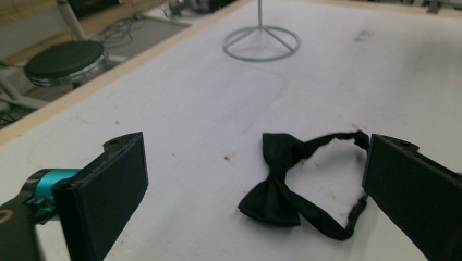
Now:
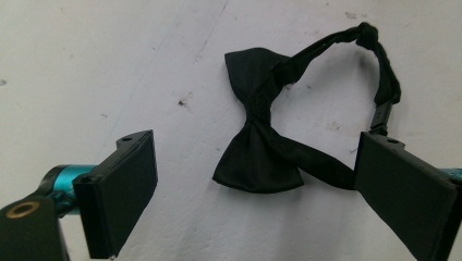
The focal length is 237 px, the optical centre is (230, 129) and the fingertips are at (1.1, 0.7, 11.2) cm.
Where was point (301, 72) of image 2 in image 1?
[311, 152]
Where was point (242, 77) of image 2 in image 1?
[271, 149]
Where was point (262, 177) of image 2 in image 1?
[271, 212]
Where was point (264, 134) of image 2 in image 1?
[278, 186]
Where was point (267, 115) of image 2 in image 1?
[283, 175]
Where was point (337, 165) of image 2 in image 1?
[330, 220]
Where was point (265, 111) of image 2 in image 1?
[282, 171]
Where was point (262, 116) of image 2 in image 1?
[279, 174]
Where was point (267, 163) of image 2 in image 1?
[277, 204]
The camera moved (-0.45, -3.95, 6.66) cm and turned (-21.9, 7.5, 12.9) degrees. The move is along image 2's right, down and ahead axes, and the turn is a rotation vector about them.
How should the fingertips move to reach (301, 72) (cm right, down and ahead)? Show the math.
Match in image 1: (311, 152)
Lens distortion: small
Without the rotation = (311, 152) rotated by (21.9, -7.5, -12.9) degrees = (273, 45)
Disparity in x = 273 - 301 = -28 px
Pixels from centre = 273 - 230 = 43 px
Depth = (focal length × move right - pixels from centre × move ahead) / disparity = (237 × (-0.45) - 43 × 6.66) / (-28) = (-106.65 - 286.38) / (-28) = -393.03 / (-28) = 14.0 cm
Right of the camera = (x - centre x) × depth / focal length = (301 - 230) × 14.0 / 237 = 4.2 cm
Down from the camera = (y - centre y) × depth / focal length = (72 - 129) × 14.0 / 237 = -3.4 cm
Offset = (right, down, depth) - fingertips = (4.2, -3.4, 14.0) - (1.1, 0.7, 11.2) = (3.1, -4.1, 2.8) cm
If I closed now, would that point be between the fingertips? no
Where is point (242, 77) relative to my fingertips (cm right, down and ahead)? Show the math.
Match in image 1: (271, 149)
Lens distortion: small
Without the rotation = (271, 149) rotated by (21.9, -7.5, -12.9) degrees = (234, 51)
Disparity in y = 51 - 77 = -26 px
Pixels from centre = 51 - 129 = -78 px
Depth = (focal length × move down - pixels from centre × move ahead) / disparity = (237 × (-3.95) - (-78) × 6.66) / (-26) = (-936.15 - (-519.48)) / (-26) = -416.67 / (-26) = 16.0 cm
Right of the camera = (x - centre x) × depth / focal length = (242 - 230) × 16.0 / 237 = 0.8 cm
Down from the camera = (y - centre y) × depth / focal length = (77 - 129) × 16.0 / 237 = -3.5 cm
Offset = (right, down, depth) - fingertips = (0.8, -3.5, 16.0) - (1.1, 0.7, 11.2) = (-0.3, -4.2, 4.8) cm
If I closed now, would that point be between the fingertips? no
